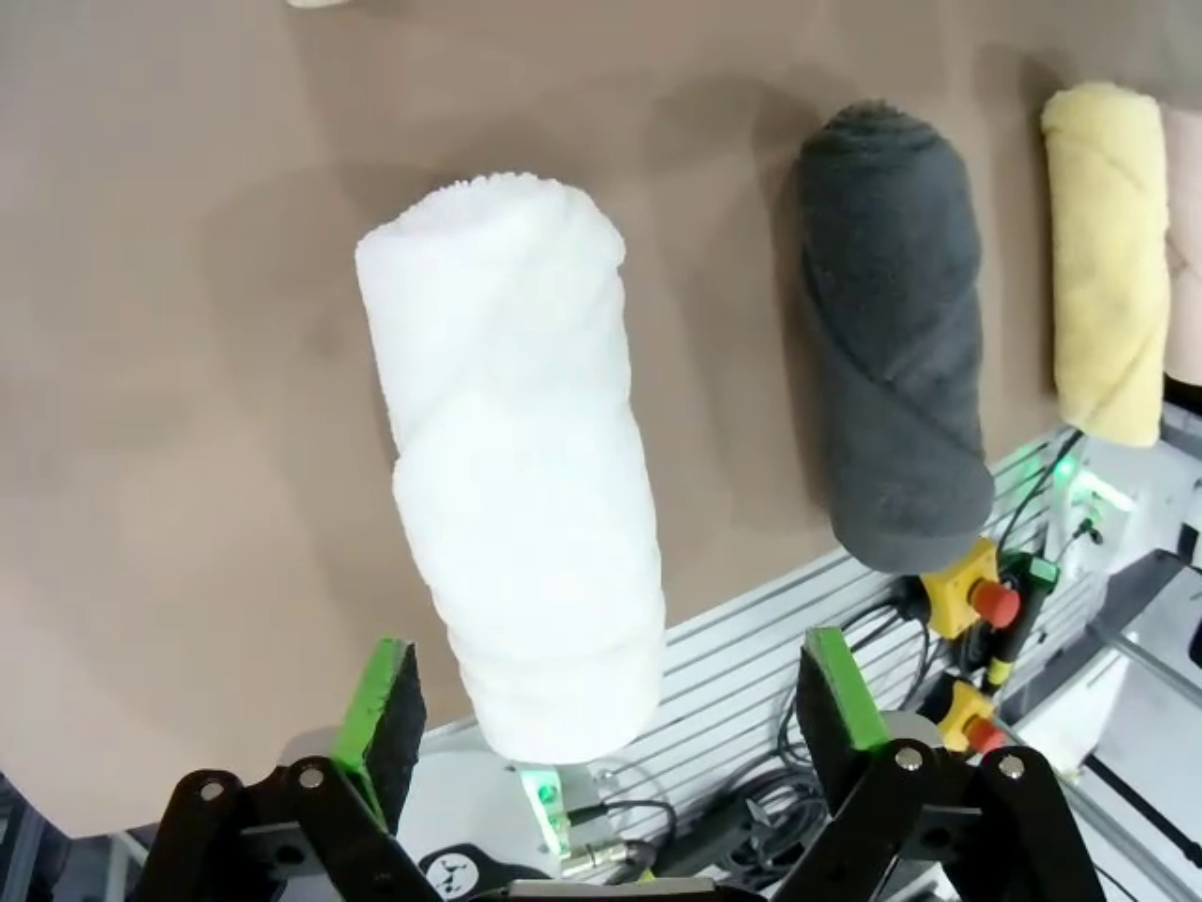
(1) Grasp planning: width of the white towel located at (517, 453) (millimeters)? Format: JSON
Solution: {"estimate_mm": 81}
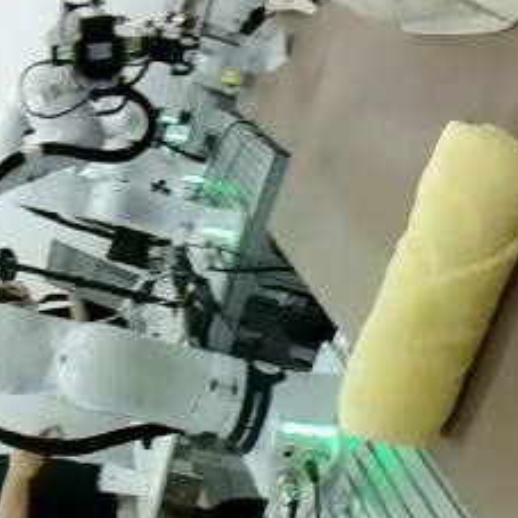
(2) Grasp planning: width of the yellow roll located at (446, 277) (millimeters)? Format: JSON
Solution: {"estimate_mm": 76}
